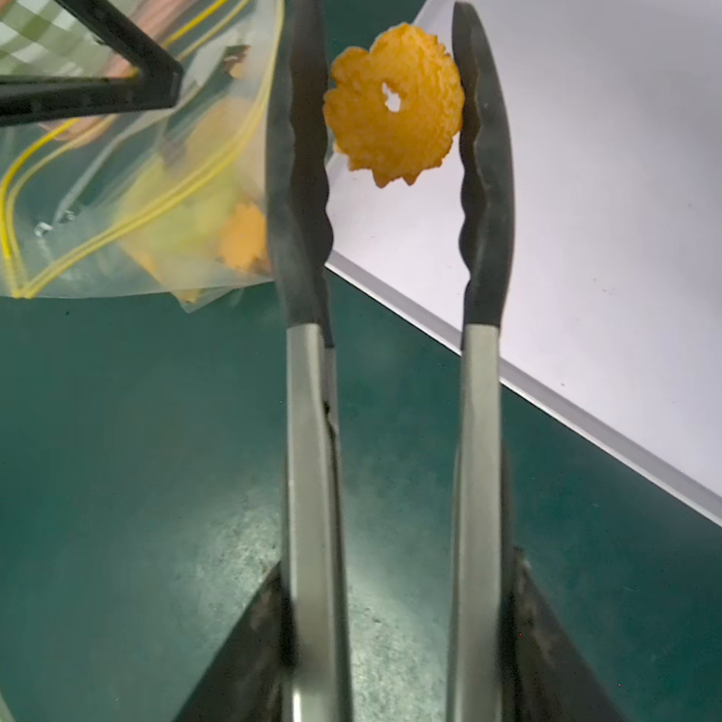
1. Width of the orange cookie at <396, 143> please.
Approximately 31 millimetres.
